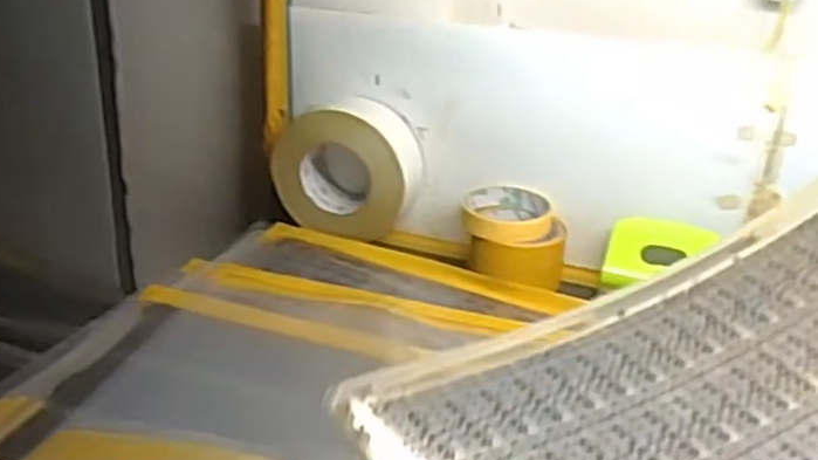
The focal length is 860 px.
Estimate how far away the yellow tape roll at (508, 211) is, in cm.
81.3
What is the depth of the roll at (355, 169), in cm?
87.1
